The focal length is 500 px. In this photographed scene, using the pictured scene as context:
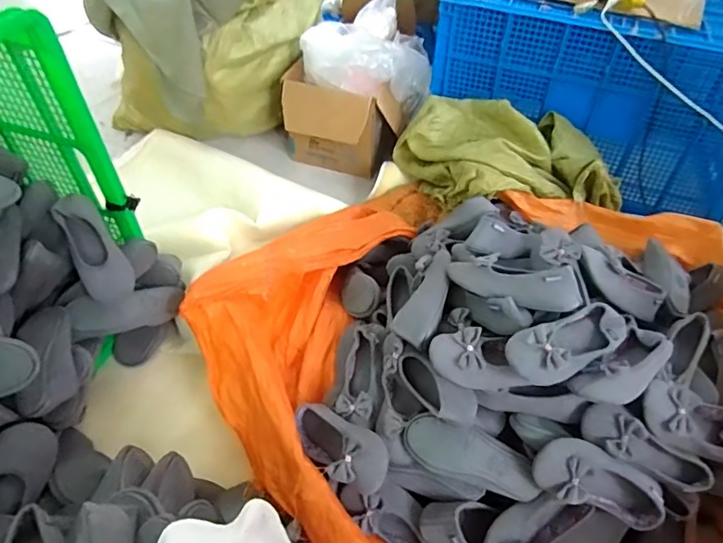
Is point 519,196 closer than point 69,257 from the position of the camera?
No

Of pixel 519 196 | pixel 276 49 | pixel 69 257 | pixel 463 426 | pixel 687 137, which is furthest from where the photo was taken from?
pixel 276 49

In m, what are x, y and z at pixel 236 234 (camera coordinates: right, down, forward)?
(-0.333, -0.095, 1.408)

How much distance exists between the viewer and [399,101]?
1.614 metres

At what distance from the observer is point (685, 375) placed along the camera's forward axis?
0.881m

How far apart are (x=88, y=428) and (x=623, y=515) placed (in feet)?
3.457

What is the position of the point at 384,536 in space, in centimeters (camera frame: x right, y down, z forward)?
(4.2, 46.1, 85.2)

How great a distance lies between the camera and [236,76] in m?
1.635

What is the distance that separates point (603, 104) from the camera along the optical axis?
4.739 ft

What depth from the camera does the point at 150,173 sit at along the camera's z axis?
1.450 meters

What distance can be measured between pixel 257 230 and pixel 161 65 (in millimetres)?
523

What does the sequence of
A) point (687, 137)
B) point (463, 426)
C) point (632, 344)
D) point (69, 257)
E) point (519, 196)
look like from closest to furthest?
point (463, 426) < point (632, 344) < point (69, 257) < point (519, 196) < point (687, 137)

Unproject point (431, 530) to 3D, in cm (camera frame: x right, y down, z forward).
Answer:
(11.6, 42.8, 79.9)

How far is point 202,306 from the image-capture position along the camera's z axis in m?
1.079

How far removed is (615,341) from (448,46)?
1063 mm

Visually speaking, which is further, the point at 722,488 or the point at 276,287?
the point at 276,287

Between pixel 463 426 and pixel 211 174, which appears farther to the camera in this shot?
pixel 211 174

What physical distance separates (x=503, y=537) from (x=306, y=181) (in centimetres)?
127.1

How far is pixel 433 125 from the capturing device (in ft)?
4.907

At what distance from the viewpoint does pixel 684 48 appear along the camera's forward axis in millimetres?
1322

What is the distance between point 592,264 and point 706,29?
37.98 inches

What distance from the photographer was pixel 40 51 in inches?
36.14

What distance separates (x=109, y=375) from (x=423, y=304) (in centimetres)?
74.1
